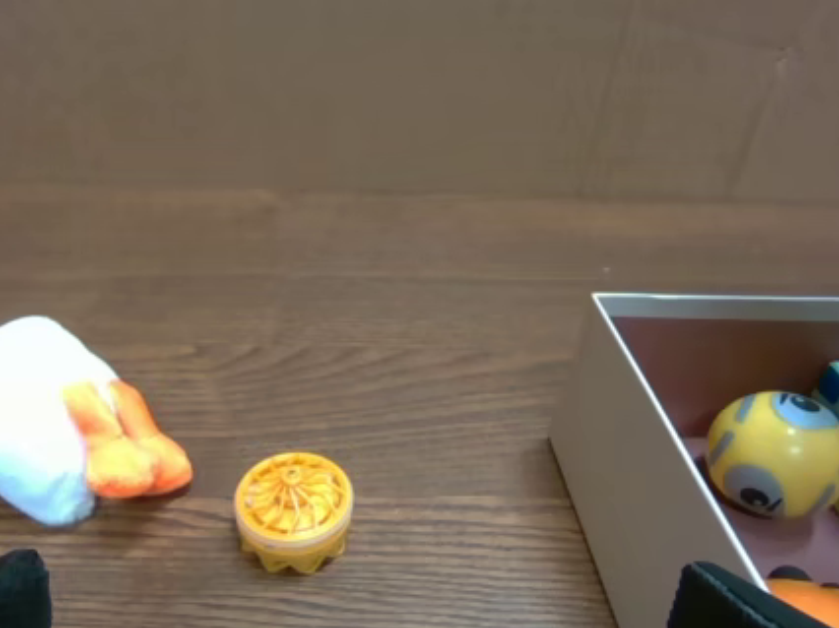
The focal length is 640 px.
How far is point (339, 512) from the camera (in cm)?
27.2
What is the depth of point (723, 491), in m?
0.30
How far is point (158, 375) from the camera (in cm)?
37.6
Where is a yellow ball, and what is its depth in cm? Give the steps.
Pixel: (780, 445)
Opposite edges: (779, 392), (779, 516)
Size in the image = 516 − 392 = 124 px
Real size ≈ 5.6 cm
Depth = focal length × real size ÷ size in the image = 640 × 5.6 ÷ 124 = 28.9 cm
